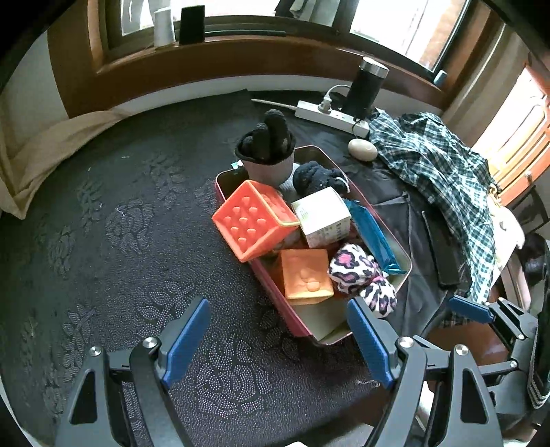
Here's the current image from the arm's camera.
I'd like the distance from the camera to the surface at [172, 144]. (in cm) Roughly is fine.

approximately 34 centimetres

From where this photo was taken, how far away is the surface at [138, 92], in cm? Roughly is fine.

approximately 34 centimetres

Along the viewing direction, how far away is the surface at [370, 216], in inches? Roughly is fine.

approximately 8 inches

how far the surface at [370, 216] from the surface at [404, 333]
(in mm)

approximately 202 millimetres

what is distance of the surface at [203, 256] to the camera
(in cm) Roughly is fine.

approximately 27 centimetres

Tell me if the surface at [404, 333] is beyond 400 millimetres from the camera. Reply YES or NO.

NO

